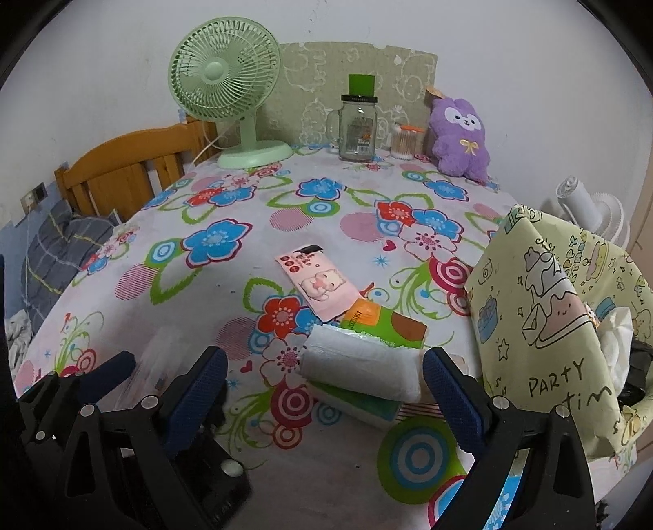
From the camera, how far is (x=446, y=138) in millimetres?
420

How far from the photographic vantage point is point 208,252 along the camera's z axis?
25.1 cm

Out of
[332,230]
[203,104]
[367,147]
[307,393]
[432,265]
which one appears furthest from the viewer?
[367,147]

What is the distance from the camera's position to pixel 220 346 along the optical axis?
0.557 ft

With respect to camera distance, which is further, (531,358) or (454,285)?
(454,285)

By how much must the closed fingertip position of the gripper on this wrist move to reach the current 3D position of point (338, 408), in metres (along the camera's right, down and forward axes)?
(0.007, 0.038, 0.003)

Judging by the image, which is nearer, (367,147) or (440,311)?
(440,311)

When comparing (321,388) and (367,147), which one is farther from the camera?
(367,147)

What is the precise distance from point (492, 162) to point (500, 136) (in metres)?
0.081

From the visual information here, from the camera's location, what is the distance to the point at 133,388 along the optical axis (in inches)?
4.98

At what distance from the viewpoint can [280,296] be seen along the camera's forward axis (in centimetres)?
20.6

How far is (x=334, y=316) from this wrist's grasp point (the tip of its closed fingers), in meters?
0.054

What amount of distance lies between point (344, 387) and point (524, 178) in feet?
2.603

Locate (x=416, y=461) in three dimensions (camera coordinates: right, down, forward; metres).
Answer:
(0.053, 0.105, 0.110)

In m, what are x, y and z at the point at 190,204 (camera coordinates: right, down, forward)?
(-0.209, -0.117, 0.342)

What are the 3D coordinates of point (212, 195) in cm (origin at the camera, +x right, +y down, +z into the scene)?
(-18.2, -13.7, 36.2)

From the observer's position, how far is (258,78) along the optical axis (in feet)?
1.019

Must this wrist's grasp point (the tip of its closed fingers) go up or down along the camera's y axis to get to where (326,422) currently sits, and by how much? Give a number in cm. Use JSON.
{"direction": "down", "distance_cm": 4.8}

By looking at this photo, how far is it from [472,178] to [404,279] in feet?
1.274

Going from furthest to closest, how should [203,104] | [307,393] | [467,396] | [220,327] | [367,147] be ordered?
[367,147] > [203,104] > [220,327] > [307,393] > [467,396]

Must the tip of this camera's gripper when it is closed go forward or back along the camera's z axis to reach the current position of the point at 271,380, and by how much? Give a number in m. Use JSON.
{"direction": "forward", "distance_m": 0.023}

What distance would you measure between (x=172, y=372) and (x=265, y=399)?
7.5 cm

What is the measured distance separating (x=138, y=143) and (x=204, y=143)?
268 millimetres

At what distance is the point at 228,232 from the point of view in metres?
0.277

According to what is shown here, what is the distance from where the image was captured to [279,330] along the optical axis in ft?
0.596

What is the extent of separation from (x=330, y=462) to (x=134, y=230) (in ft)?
1.270

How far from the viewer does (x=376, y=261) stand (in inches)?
9.39
